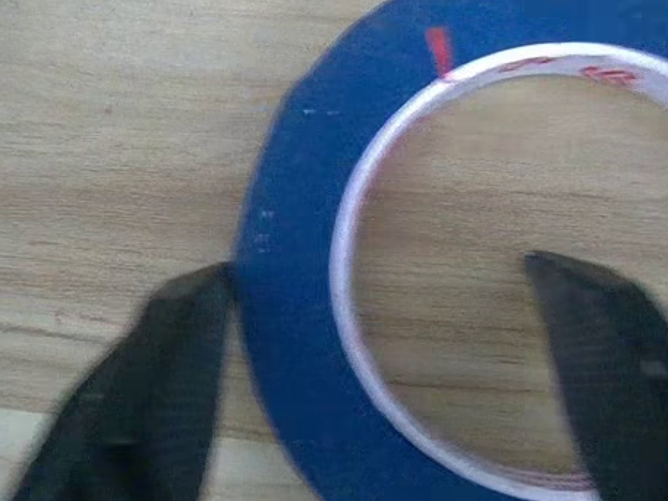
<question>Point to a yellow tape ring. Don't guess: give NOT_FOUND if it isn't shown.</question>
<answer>NOT_FOUND</answer>
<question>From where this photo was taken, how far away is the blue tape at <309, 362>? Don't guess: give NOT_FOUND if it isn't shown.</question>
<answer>10.5 cm</answer>
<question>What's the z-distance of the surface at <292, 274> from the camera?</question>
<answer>10.6 cm</answer>
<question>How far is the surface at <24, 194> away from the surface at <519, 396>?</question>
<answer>10.9 cm</answer>
